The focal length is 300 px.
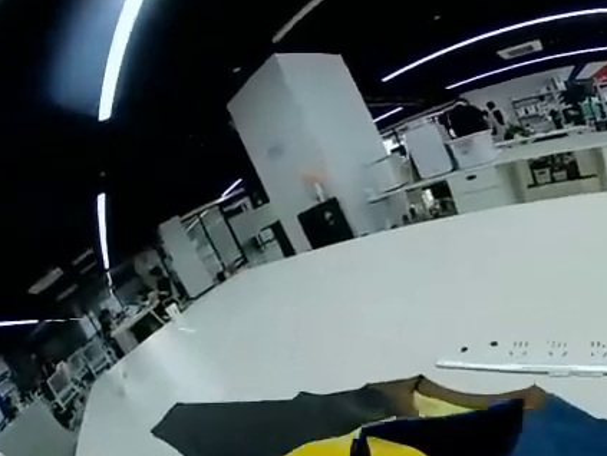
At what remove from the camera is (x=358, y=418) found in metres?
0.24

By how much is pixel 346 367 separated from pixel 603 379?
298 mm

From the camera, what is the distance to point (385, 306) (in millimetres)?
461

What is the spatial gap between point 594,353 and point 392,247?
0.60 metres

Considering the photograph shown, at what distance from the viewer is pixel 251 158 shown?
3.48 metres

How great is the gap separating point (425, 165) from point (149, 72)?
2654mm

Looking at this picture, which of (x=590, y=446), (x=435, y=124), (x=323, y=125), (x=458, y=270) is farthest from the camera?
(x=323, y=125)

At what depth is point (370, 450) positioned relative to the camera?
79 millimetres

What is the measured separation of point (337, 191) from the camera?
108.78 inches

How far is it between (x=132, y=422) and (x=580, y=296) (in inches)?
32.63

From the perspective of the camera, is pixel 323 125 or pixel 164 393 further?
pixel 323 125

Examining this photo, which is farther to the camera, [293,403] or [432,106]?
[432,106]

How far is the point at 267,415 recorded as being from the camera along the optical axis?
0.32 meters

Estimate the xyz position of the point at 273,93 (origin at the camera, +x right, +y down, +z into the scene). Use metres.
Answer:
(-0.351, -1.406, 2.927)

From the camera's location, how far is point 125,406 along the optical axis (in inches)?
23.83

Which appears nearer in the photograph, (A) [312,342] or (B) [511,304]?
(B) [511,304]

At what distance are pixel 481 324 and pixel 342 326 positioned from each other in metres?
0.23

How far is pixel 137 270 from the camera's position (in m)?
5.42

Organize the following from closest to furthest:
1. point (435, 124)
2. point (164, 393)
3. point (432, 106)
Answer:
1. point (164, 393)
2. point (435, 124)
3. point (432, 106)

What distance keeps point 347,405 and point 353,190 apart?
265.6 cm

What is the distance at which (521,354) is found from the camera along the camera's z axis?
0.693 feet

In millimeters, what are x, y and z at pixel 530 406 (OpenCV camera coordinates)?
(170, 128, 150)

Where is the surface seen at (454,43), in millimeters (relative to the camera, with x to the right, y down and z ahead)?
(2165, -3141, 3783)
